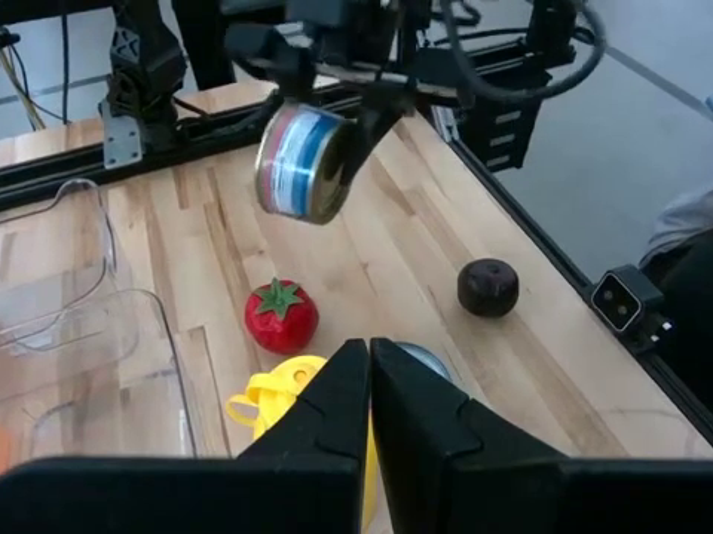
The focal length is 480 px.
1. Which side edge of the image is the dark round fruit located at x=489, y=287 not close to, right or left? Answer in JSON.
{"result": "left"}
2. Sweeping across the image from its right edge, which of the dark round fruit located at x=489, y=287 or the red tomato located at x=280, y=315 would the gripper draw level with first? Answer in JSON.
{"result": "the dark round fruit"}
3. In the camera's view, would moving the gripper a little to the left bring it sideways nearer to the red tomato located at x=280, y=315? Answer in JSON.
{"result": "yes"}
